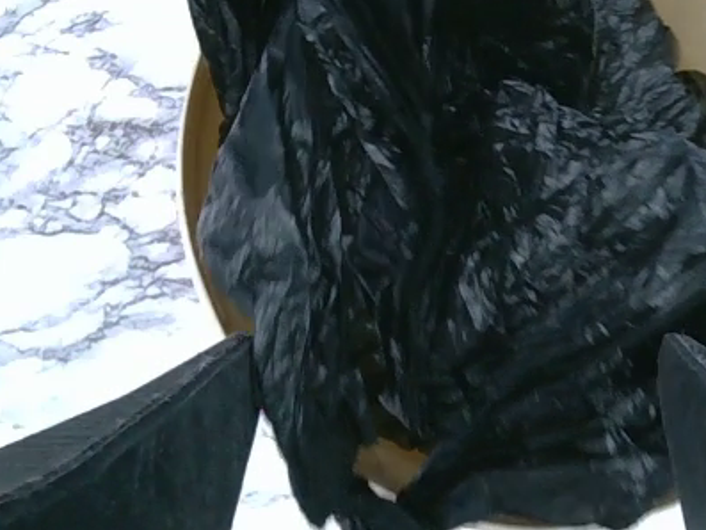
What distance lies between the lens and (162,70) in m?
0.505

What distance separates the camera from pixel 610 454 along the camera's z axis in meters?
0.193

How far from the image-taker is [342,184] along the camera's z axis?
197mm

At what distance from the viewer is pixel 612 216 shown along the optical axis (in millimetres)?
186

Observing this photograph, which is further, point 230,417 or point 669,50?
point 669,50

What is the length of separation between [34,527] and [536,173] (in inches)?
5.61

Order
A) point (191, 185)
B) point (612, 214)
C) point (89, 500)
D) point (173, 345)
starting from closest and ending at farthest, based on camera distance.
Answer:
1. point (89, 500)
2. point (612, 214)
3. point (191, 185)
4. point (173, 345)

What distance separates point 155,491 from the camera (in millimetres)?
108

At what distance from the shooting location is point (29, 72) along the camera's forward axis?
0.507m

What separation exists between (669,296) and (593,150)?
42 millimetres

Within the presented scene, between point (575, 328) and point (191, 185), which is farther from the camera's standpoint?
point (191, 185)

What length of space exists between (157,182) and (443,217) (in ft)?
1.096

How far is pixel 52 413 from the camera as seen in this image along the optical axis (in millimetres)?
483

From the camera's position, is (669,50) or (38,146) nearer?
(669,50)

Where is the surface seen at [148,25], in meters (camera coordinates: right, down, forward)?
(-0.124, -0.150, 0.509)

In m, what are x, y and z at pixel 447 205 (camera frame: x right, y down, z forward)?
(0.025, -0.015, 0.196)

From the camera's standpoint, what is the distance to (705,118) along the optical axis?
274mm

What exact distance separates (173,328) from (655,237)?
0.354m

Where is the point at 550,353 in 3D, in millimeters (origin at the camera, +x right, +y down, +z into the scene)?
(50, 22, 189)

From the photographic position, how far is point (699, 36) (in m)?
0.292

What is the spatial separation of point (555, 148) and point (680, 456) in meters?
0.092

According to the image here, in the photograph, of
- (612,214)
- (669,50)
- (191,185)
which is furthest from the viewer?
(669,50)
